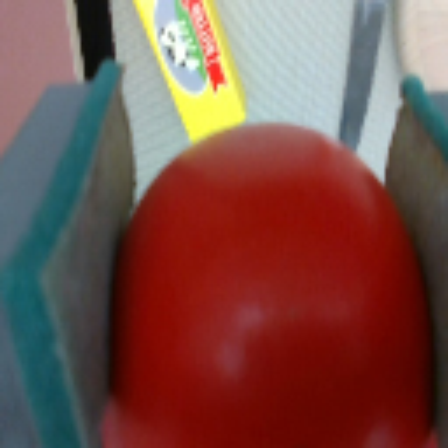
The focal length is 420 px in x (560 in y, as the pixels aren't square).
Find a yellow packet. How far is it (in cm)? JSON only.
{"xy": [187, 36], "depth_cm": 23.2}
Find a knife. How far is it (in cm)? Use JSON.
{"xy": [369, 15], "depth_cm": 23.0}
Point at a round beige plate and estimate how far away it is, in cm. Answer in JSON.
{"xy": [425, 47], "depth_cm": 22.5}
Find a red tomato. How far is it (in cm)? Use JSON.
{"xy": [271, 292], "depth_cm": 5.7}
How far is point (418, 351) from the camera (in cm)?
6.5
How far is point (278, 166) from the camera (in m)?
0.065
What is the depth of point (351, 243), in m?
0.061
